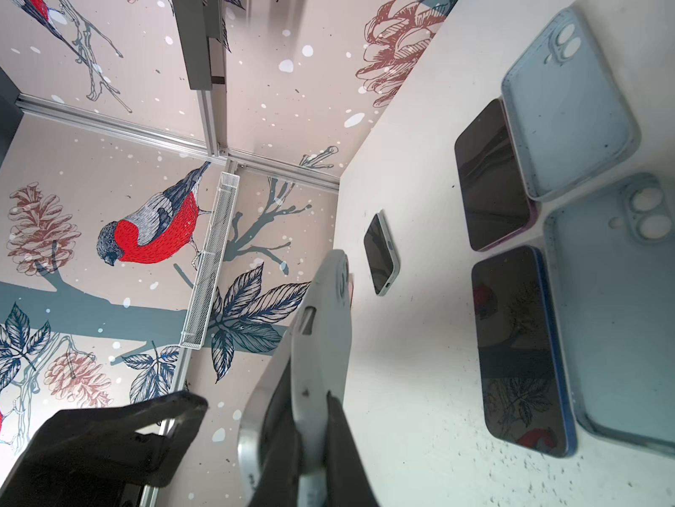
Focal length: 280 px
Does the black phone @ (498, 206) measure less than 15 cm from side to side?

Yes

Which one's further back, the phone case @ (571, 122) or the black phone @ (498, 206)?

black phone

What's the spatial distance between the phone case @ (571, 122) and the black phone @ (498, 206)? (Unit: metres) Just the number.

0.081

